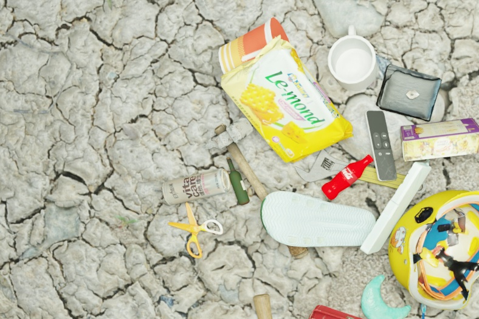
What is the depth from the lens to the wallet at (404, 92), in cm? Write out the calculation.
Edges: (381, 85), (436, 100)
True span across the line of sight ≈ 11.5 cm
Span in the image = √((436 - 381)² + (100 - 85)²) = 57 px
Focal length ≈ 560 px
Distance = focal length × true span / span in the image = 560 × 11.5 / 57 = 113.0 cm
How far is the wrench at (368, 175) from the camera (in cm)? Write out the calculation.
Edges: (294, 167), (404, 175)
True span across the line of sight ≈ 22.8 cm
Span in the image = √((404 - 294)² + (175 - 167)²) = 110 px
Distance = focal length × true span / span in the image = 560 × 22.8 / 110 = 116.1 cm
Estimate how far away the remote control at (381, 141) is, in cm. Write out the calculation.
Edges: (373, 110), (388, 181)
True span across the line of sight ≈ 14.6 cm
Span in the image = √((388 - 373)² + (181 - 110)²) = 73 px
Distance = focal length × true span / span in the image = 560 × 14.6 / 73 = 112.0 cm
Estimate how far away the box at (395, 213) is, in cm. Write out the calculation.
Edges: (426, 160), (366, 253)
True span across the line of sight ≈ 21.3 cm
Span in the image = √((426 - 366)² + (253 - 160)²) = 111 px
Distance = focal length × true span / span in the image = 560 × 21.3 / 111 = 107.5 cm
